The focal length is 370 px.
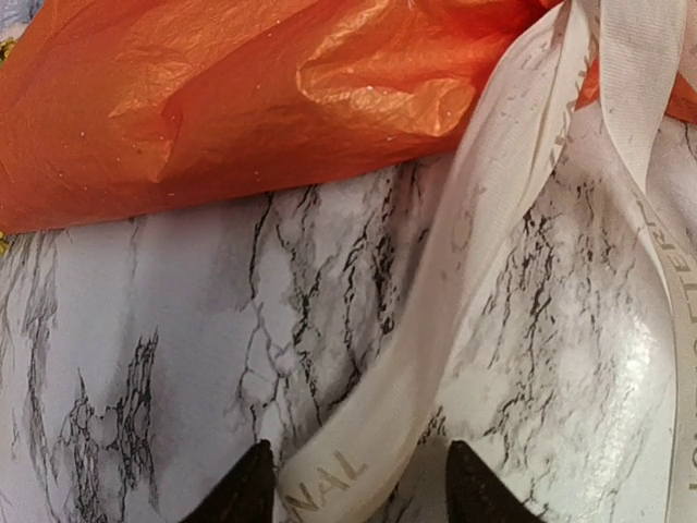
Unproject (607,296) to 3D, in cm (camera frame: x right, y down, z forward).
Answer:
(7.6, 0.8, 9.3)

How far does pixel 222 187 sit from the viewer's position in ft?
0.35

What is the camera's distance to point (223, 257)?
0.415 feet

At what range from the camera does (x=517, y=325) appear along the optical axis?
0.10 m

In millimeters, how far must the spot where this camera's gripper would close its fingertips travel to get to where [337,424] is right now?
13

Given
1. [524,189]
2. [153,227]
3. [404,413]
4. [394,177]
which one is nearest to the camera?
[524,189]

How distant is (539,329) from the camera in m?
0.10

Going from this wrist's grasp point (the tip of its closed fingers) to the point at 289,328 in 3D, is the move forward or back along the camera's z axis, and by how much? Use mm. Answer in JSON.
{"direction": "forward", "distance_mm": 22}

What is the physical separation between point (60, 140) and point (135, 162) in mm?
41

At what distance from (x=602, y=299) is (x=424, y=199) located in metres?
0.06

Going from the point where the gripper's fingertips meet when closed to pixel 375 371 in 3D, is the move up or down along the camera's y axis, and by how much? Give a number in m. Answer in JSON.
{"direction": "up", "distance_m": 0.023}

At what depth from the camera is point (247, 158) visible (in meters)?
0.09

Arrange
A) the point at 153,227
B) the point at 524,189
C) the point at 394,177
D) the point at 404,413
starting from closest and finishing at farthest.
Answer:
the point at 524,189 < the point at 404,413 < the point at 394,177 < the point at 153,227

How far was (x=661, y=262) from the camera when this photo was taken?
90 mm

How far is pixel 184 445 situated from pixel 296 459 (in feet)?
0.15

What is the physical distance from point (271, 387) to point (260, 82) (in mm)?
90

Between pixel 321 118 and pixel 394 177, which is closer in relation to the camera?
pixel 321 118

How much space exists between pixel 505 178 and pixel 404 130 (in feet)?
0.10

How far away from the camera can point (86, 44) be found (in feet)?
0.32

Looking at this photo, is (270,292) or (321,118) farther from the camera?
(270,292)

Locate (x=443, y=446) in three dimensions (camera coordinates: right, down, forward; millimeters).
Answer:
(26, 51, 97)

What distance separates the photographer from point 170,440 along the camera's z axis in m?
0.12

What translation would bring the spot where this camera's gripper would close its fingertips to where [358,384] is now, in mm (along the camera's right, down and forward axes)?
(0, -19, 13)

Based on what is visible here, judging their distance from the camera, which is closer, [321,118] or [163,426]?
[321,118]

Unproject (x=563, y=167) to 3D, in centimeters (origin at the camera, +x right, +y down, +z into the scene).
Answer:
(6.8, -3.3, 10.5)

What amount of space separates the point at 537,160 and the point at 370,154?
0.04m

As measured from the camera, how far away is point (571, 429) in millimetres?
88
